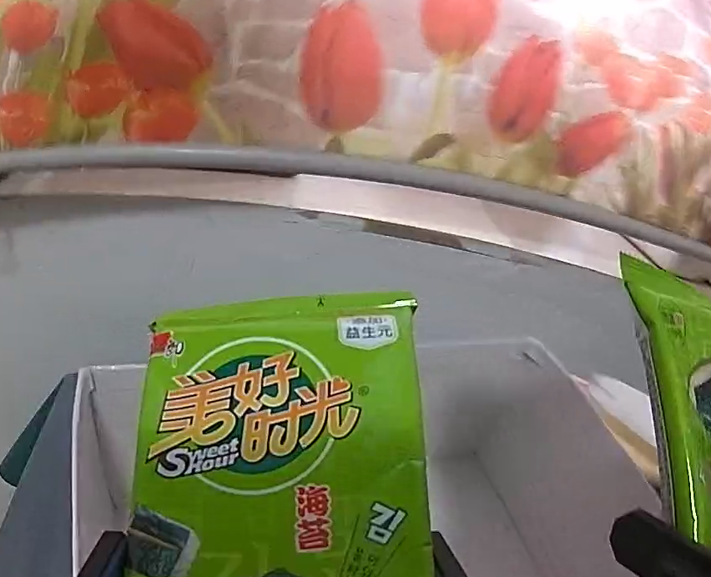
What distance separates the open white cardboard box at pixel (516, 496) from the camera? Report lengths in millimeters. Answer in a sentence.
That's 345 millimeters.
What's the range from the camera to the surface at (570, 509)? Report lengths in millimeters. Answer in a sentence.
It's 295 millimeters away.
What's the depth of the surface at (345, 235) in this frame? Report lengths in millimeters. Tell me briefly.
Depth: 432 millimeters.
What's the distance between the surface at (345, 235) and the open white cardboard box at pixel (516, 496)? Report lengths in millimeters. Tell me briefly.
roughly 248 millimeters
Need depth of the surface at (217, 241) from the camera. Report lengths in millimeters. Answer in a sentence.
I'd estimate 423 millimeters.
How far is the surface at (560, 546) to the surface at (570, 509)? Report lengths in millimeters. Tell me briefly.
Best guess: 29 millimeters.
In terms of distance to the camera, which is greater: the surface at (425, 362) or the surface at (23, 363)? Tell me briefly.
the surface at (23, 363)
